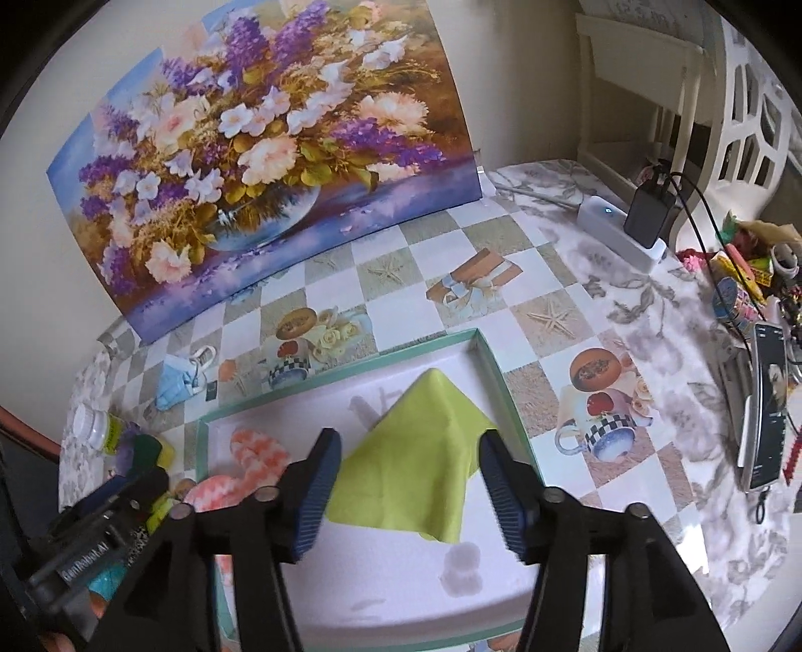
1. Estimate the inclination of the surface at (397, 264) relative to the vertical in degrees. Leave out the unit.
90
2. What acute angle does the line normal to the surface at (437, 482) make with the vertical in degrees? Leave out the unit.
34
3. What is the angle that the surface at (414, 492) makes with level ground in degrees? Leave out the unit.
18
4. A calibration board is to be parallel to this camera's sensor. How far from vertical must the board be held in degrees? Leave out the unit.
55
